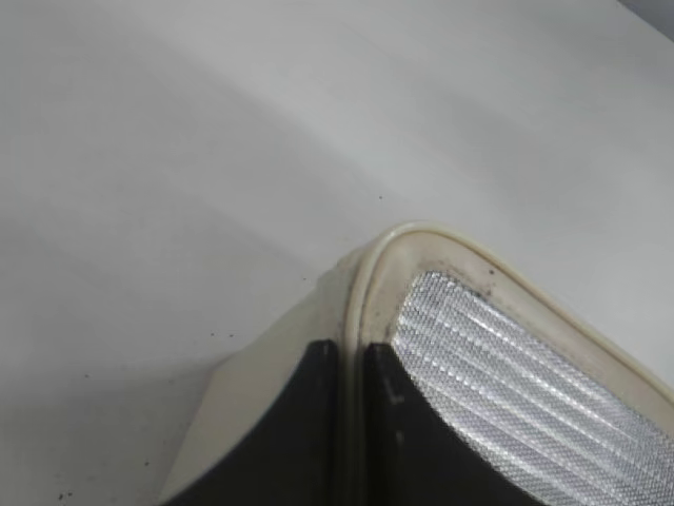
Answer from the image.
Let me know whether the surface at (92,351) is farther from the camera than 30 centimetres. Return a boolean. false
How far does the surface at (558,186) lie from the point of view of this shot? ~33.5 centimetres
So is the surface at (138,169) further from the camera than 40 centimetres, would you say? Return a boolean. false
